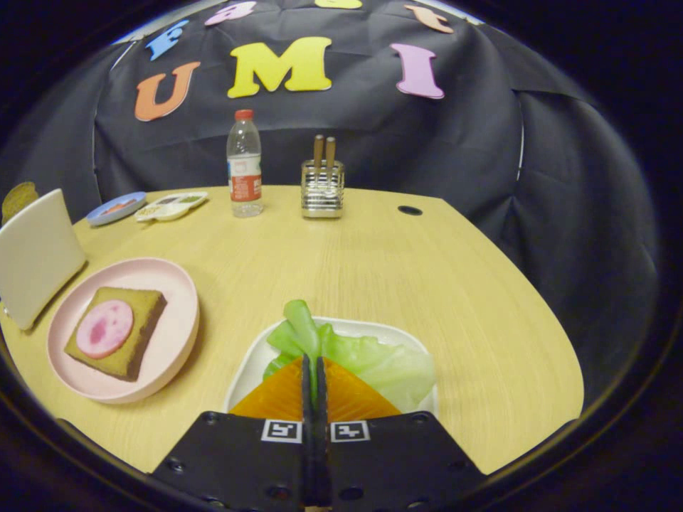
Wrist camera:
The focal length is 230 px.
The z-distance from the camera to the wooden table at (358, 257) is 32 centimetres.
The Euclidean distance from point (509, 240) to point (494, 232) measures 8 centimetres.
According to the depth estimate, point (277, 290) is 25 centimetres from the camera.
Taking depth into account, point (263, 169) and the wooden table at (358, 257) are 56 centimetres apart.
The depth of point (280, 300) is 23 centimetres.
